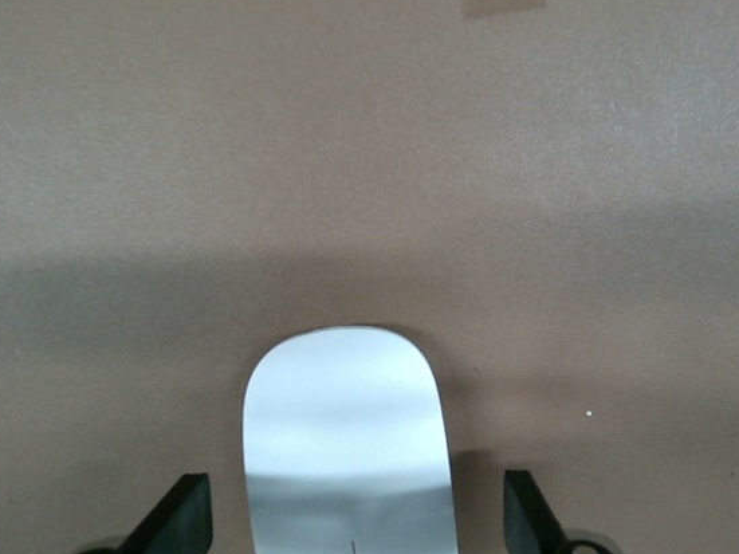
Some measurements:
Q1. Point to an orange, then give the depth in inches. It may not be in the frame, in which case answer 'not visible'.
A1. not visible

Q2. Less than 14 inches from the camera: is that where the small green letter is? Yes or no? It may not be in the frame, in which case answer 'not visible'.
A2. not visible

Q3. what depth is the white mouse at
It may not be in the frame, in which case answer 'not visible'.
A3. 6 inches

